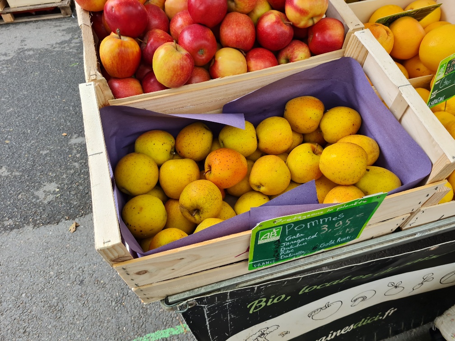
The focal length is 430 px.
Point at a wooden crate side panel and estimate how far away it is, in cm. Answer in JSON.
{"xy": [237, 269], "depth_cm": 65.4}
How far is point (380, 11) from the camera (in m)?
0.942
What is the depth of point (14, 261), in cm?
115.6
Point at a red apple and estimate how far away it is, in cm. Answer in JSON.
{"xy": [119, 55], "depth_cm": 75.1}
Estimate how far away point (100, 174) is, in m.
0.578
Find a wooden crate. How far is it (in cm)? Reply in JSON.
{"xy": [235, 245], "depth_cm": 59.8}
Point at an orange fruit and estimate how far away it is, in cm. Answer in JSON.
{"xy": [406, 37], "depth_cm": 88.1}
